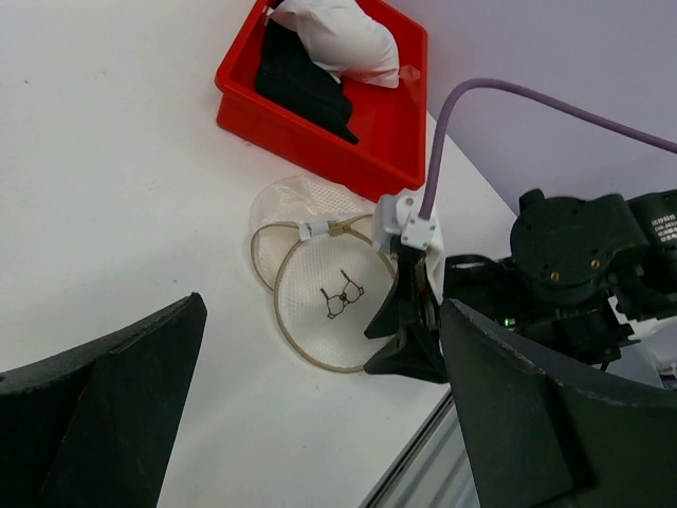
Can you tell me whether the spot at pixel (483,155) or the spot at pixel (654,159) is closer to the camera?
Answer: The spot at pixel (654,159).
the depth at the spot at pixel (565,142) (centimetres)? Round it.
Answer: 72 cm.
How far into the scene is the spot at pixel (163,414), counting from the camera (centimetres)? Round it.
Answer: 12 cm.
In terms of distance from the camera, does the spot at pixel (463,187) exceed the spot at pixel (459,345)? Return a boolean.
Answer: True
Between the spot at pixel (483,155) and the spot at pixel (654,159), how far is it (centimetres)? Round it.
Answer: 27 cm.
